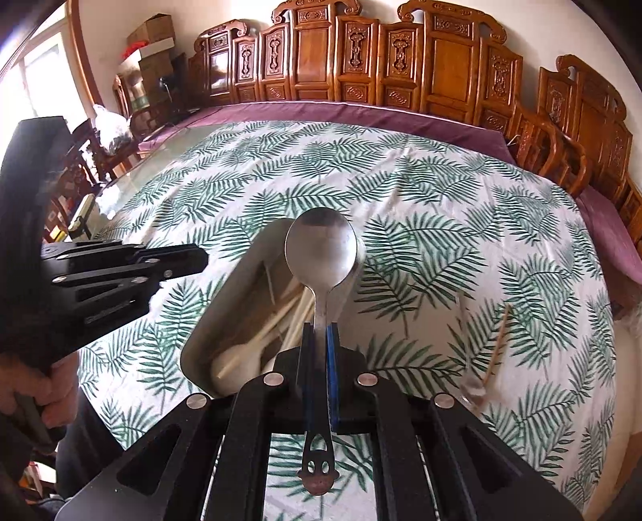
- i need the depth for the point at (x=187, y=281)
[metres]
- Approximately 0.317 m.
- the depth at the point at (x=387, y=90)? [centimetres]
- Approximately 93.4 cm.
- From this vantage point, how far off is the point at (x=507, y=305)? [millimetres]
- Approximately 249 mm.
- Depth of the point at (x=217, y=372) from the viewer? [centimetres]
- Approximately 21.8 cm.
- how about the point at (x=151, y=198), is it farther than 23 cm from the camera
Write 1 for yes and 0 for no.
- 1
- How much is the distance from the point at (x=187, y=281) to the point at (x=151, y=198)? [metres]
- Approximately 0.326 m.
